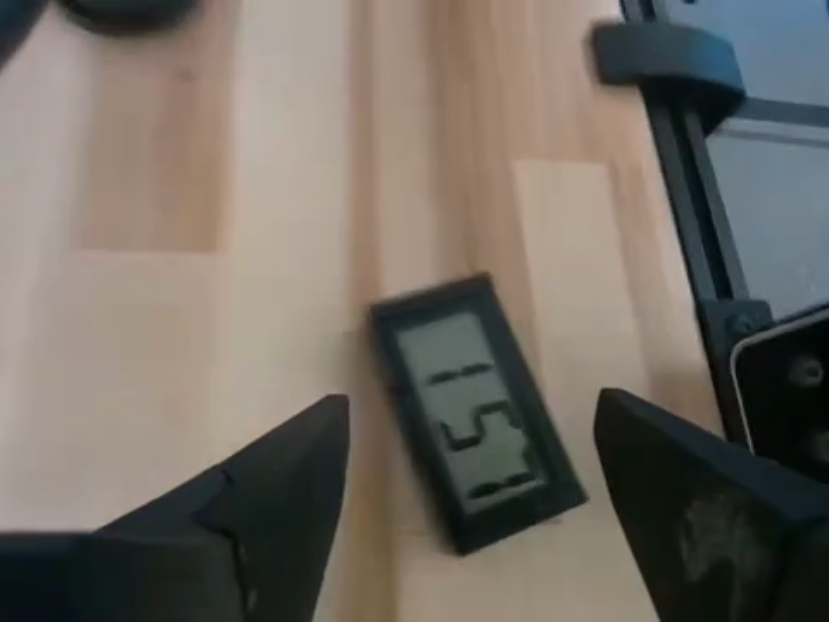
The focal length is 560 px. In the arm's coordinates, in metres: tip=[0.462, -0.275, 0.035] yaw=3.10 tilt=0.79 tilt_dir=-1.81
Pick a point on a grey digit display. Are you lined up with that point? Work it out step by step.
Grey digit display: at (475, 413)
Going straight down, the gripper lands at: (450, 441)
Error right in the image ≈ 0.007 m
Error up in the image ≈ 0.007 m
Image right, in the arm's axes = (cos(yaw), sin(yaw)) = (cos(3.10), sin(3.10)) = (-0.999, 0.042)
Image up, in the arm's axes = (-sin(yaw), cos(yaw)) = (-0.042, -0.999)
Move = error right × image right + error up × image up = 0.007 × (-0.999, 0.042) + 0.007 × (-0.042, -0.999) = (-0.007, -0.007) m
Goal = tip + move = (0.462, -0.275) + (-0.007, -0.007) = (0.455, -0.282) m
Length of the move = √((-0.007)² + (-0.007)²) = 0.010 m
Lined up (within 0.02 m)? 0.010 < 0.02, so yes
